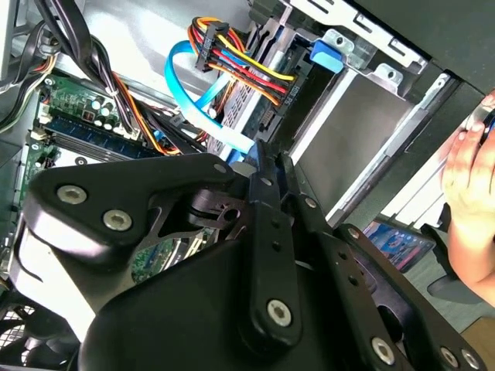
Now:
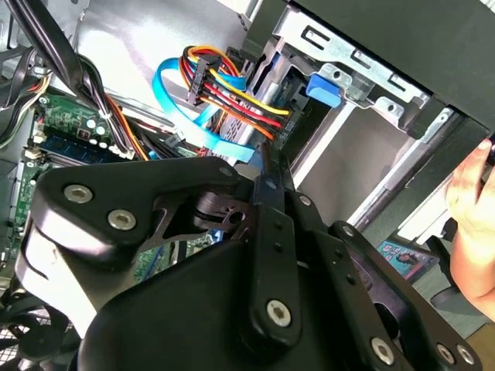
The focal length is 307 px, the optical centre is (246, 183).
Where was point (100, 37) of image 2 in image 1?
[105, 19]
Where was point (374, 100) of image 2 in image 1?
[375, 67]
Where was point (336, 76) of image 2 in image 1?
[338, 42]
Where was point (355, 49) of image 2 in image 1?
[357, 12]
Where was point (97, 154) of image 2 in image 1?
[101, 136]
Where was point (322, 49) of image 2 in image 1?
[327, 12]
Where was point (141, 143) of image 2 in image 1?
[147, 122]
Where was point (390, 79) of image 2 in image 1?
[391, 43]
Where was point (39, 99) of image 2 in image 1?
[45, 80]
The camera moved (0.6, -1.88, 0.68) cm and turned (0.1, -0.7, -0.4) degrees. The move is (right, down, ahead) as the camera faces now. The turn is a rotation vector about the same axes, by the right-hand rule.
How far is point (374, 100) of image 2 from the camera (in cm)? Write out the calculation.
In image 1: (375, 67)
Lens distortion: small
Without the rotation = (375, 67) rotated by (-0.1, 0.7, 0.4) degrees = (380, 68)
Disparity in y = 68 − 100 = -32 px
Pixels from centre = 68 − 183 = -115 px
Depth = (focal length × move down − pixels from centre × move ahead) / disparity = (307 × (-1.88) − (-115) × 0.68) / (-32) = (-577.16 − (-78.2)) / (-32) = -498.96 / (-32) = 15.6 cm
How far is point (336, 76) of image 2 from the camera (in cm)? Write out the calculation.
In image 1: (338, 42)
Lens distortion: small
Without the rotation = (338, 42) rotated by (-0.1, 0.7, 0.4) degrees = (343, 43)
Disparity in y = 43 − 76 = -33 px
Pixels from centre = 43 − 183 = -140 px
Depth = (focal length × move down − pixels from centre × move ahead) / disparity = (307 × (-1.88) − (-140) × 0.68) / (-33) = (-577.16 − (-95.2)) / (-33) = -481.96 / (-33) = 14.6 cm
